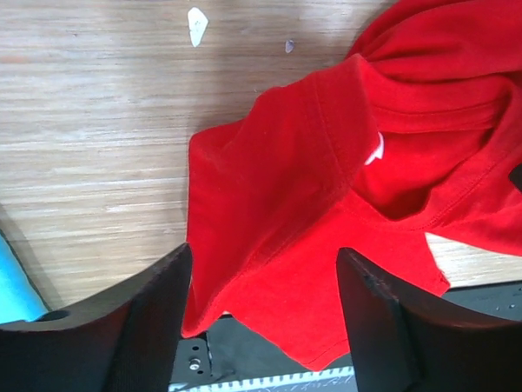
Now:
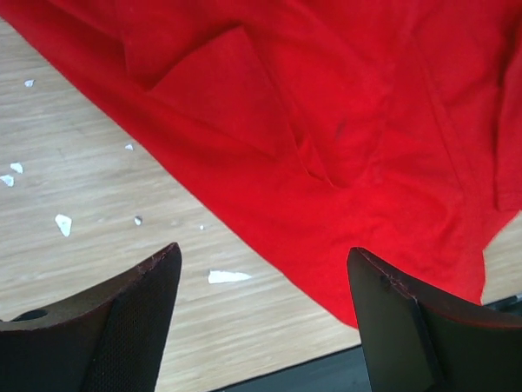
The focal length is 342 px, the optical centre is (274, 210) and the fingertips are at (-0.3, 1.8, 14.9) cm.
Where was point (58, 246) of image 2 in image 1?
[181, 60]
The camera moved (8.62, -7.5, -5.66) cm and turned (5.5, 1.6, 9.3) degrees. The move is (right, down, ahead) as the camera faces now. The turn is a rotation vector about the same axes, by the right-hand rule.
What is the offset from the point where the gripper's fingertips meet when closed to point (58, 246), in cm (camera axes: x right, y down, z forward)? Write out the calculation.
Match in image 1: (181, 60)
Lens distortion: small
Without the rotation = (181, 60) rotated by (-5.5, -1.6, -9.3) degrees = (154, 113)
Disparity in y = 113 − 246 = -133 px
Pixels from centre = 113 − 210 = -97 px
Depth = (focal length × move down − pixels from centre × move ahead) ÷ disparity = (342 × (-7.5) − (-97) × (-5.66)) ÷ (-133) = (-2565 − 549.02) ÷ (-133) = -3114.02 ÷ (-133) = 23.4 cm
Right of the camera = (x − centre x) × depth ÷ focal length = (58 − 274) × 23.4 ÷ 342 = -14.8 cm
Down from the camera = (y − centre y) × depth ÷ focal length = (246 − 210) × 23.4 ÷ 342 = 2.5 cm
Offset = (right, down, depth) − fingertips = (-14.8, 2.5, 23.4) − (-0.3, 1.8, 14.9) = (-14.5, 0.7, 8.5) cm
Between the fingers? no
